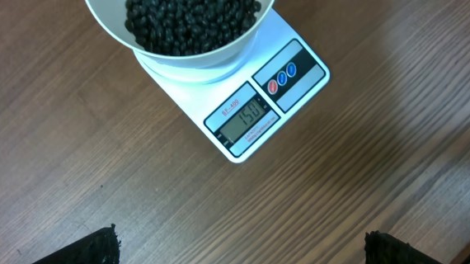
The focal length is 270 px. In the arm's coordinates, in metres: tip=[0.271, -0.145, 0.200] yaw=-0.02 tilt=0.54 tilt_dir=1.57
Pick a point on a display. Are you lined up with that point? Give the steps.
Display: at (251, 114)
Going straight down, the gripper lands at: (249, 194)
Offset right in the image ≈ 0.000 m
Offset up in the image ≈ 0.089 m
Image right, in the arm's axes = (cos(yaw), sin(yaw)) = (cos(-0.02), sin(-0.02)) = (1.000, -0.020)
Image up, in the arm's axes = (-sin(yaw), cos(yaw)) = (0.020, 1.000)
Move = offset right × image right + offset up × image up = 0.000 × (1.000, -0.020) + 0.089 × (0.020, 1.000) = (0.002, 0.089) m
Goal = tip + move = (0.271, -0.145) + (0.002, 0.089) = (0.273, -0.056) m
Length of the move = √(0.002² + 0.089²) = 0.089 m
Lined up (within 0.02 m)? 0.089 ≥ 0.02, so no
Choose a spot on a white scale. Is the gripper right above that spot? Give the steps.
White scale: at (240, 97)
Going straight down, the gripper lands at: (249, 194)
Offset right in the image ≈ -0.011 m
Offset up in the image ≈ 0.107 m
Image right, in the arm's axes = (cos(yaw), sin(yaw)) = (cos(-0.02), sin(-0.02)) = (1.000, -0.020)
Image up, in the arm's axes = (-sin(yaw), cos(yaw)) = (0.020, 1.000)
Move = offset right × image right + offset up × image up = -0.011 × (1.000, -0.020) + 0.107 × (0.020, 1.000) = (-0.009, 0.107) m
Goal = tip + move = (0.271, -0.145) + (-0.009, 0.107) = (0.262, -0.038) m
Length of the move = √((-0.009)² + 0.107²) = 0.107 m
Lined up (within 0.02 m)? 0.107 ≥ 0.02, so no
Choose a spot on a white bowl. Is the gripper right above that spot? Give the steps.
White bowl: at (110, 13)
Going straight down, the gripper lands at: (249, 194)
Offset right in the image ≈ -0.125 m
Offset up in the image ≈ 0.165 m
Image right, in the arm's axes = (cos(yaw), sin(yaw)) = (cos(-0.02), sin(-0.02)) = (1.000, -0.020)
Image up, in the arm's axes = (-sin(yaw), cos(yaw)) = (0.020, 1.000)
Move = offset right × image right + offset up × image up = -0.125 × (1.000, -0.020) + 0.165 × (0.020, 1.000) = (-0.122, 0.168) m
Goal = tip + move = (0.271, -0.145) + (-0.122, 0.168) = (0.149, 0.023) m
Length of the move = √((-0.122)² + 0.168²) = 0.208 m
Lined up (within 0.02 m)? 0.208 ≥ 0.02, so no
